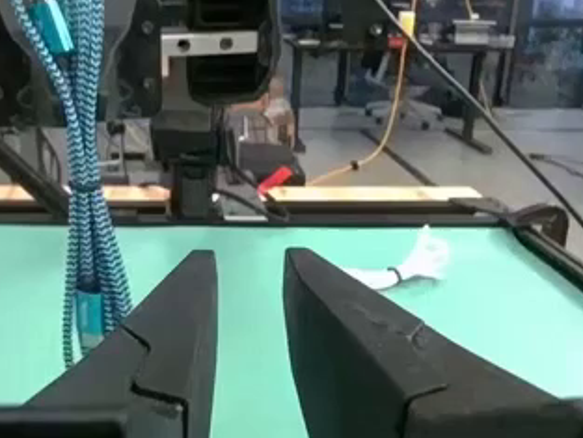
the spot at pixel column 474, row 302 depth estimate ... 56.6 cm
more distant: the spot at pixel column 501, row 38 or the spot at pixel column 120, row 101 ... the spot at pixel column 501, row 38
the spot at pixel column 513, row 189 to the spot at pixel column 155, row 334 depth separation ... 346.8 cm
